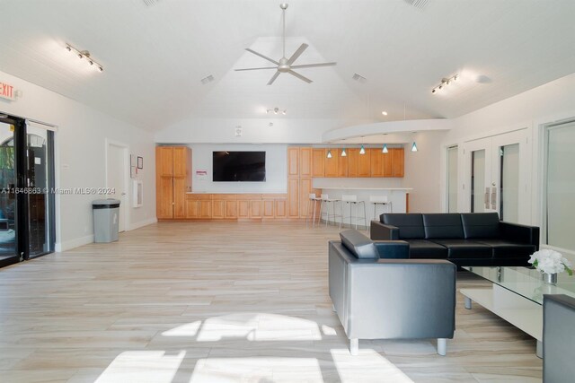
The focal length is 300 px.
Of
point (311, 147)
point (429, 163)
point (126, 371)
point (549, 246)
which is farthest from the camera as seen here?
point (311, 147)

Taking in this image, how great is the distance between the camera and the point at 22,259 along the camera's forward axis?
183 inches

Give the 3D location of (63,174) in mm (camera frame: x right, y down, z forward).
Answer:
(-4060, -309, 5402)

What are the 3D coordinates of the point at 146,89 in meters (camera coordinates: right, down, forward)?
(-2.99, -2.18, 6.35)

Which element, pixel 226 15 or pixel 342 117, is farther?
pixel 342 117

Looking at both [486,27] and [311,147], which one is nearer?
[486,27]

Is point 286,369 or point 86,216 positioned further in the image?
point 86,216

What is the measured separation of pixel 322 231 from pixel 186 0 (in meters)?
5.62

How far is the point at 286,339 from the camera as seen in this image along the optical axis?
231 centimetres

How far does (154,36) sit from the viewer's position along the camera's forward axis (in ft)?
15.4

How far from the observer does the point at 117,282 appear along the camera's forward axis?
3.63 meters

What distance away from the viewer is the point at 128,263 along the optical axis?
4.57m

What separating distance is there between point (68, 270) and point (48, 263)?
704 millimetres

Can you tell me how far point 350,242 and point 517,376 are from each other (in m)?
1.29

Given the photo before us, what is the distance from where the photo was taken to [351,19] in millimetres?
4875

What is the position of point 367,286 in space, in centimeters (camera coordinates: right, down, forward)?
(56, 66, 208)

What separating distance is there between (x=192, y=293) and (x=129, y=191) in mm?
5539

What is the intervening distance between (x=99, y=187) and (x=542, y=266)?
7.36 m

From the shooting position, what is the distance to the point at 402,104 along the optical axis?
7723 mm

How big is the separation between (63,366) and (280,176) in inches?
340

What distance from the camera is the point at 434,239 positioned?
14.0ft

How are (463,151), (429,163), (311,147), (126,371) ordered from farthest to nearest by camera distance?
(311,147), (429,163), (463,151), (126,371)

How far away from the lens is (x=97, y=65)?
4.77 meters
